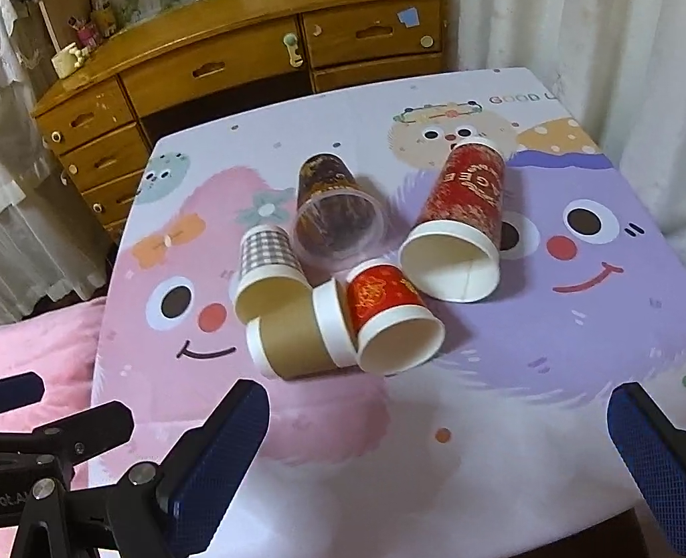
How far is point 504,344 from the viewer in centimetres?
34.3

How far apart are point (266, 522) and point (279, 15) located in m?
0.974

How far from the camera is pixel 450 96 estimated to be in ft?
1.927

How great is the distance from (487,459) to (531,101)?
20.86 inches

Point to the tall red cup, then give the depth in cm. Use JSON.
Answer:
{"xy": [466, 192], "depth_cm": 34.9}

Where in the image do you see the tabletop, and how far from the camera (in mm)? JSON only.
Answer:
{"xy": [526, 100], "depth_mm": 556}

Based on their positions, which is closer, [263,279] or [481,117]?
[263,279]

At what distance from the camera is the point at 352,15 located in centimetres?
84.2

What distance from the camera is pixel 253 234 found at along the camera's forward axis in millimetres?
401

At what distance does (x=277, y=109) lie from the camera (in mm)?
644

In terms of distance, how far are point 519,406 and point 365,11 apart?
3.007 feet

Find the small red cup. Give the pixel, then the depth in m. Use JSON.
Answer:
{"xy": [386, 313], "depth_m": 0.309}

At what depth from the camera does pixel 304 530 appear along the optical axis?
0.288 m

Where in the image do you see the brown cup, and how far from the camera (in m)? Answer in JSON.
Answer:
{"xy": [299, 343], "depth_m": 0.324}

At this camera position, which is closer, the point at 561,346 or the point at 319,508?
the point at 319,508

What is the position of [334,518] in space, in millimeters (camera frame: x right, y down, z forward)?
(-16, 189, 289)

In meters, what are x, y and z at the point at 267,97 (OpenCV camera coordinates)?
(-0.222, -0.477, 1.020)

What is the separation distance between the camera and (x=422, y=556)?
10.18 inches

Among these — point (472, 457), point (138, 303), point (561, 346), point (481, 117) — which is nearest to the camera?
point (472, 457)

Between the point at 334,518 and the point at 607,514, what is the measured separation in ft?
0.719

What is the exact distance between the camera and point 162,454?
34.6 centimetres
